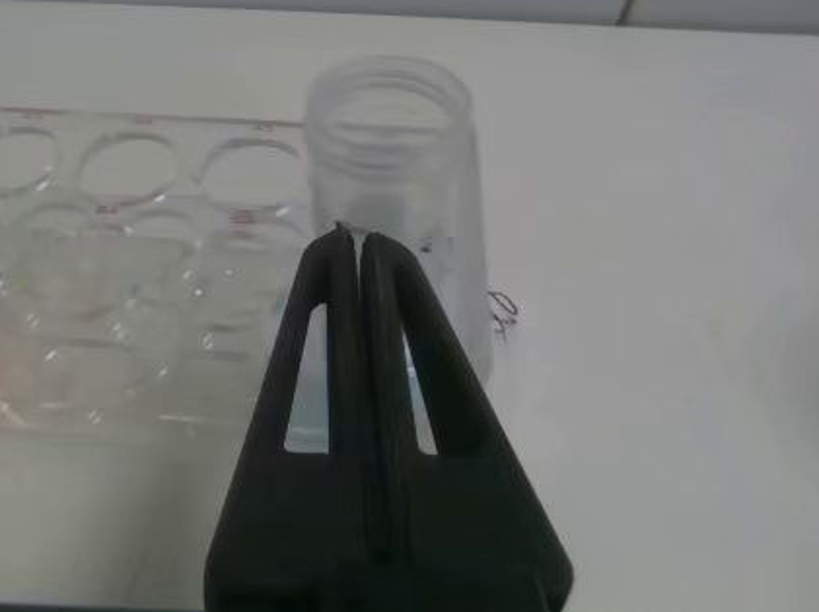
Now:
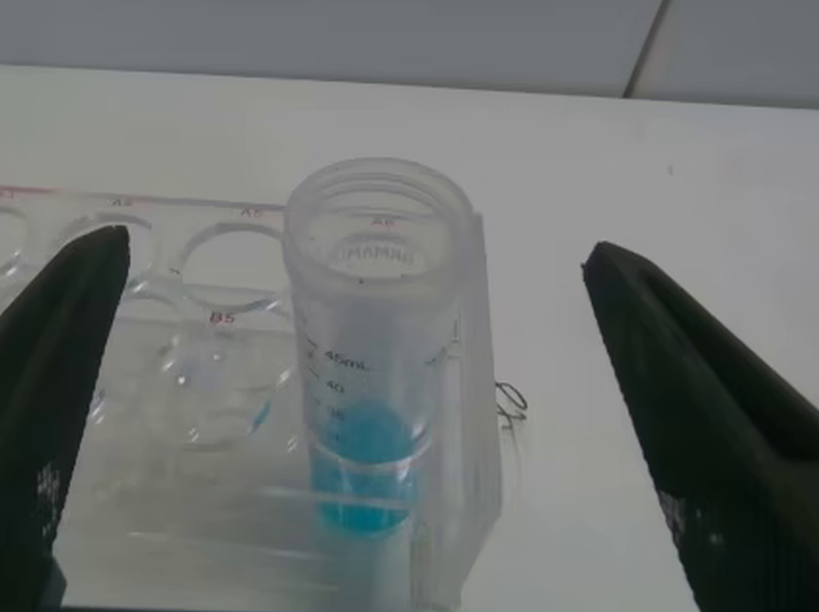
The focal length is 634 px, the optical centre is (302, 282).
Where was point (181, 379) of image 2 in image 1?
[198, 291]
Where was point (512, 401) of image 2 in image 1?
[504, 307]
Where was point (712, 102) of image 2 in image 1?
[704, 28]
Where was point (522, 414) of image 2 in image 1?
[513, 319]
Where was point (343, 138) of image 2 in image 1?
[344, 68]
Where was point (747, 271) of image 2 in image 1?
[728, 188]
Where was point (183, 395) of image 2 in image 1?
[202, 304]
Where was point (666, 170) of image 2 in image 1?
[656, 94]
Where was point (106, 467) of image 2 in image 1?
[133, 370]
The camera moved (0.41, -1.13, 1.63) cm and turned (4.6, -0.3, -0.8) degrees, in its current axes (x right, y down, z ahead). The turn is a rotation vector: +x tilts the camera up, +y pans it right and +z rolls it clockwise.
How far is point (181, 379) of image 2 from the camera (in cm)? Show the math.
Same point in image 1: (198, 291)
Lens distortion: small
Without the rotation = (198, 291) rotated by (-4.6, 0.3, 0.8) degrees = (200, 341)
Disparity in y = 341 − 379 = -38 px
Pixels from centre = 341 − 282 = 59 px
Depth = (focal length × move down − pixels from centre × move ahead) / disparity = (634 × (-1.13) − 59 × 1.63) / (-38) = (-716.42 − 96.17) / (-38) = -812.59 / (-38) = 21.4 cm
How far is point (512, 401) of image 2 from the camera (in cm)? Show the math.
Same point in image 1: (504, 307)
Lens distortion: small
Without the rotation = (504, 307) rotated by (-4.6, 0.3, 0.8) degrees = (508, 361)
Disparity in y = 361 − 401 = -40 px
Pixels from centre = 361 − 282 = 79 px
Depth = (focal length × move down − pixels from centre × move ahead) / disparity = (634 × (-1.13) − 79 × 1.63) / (-40) = (-716.42 − 128.77) / (-40) = -845.19 / (-40) = 21.1 cm
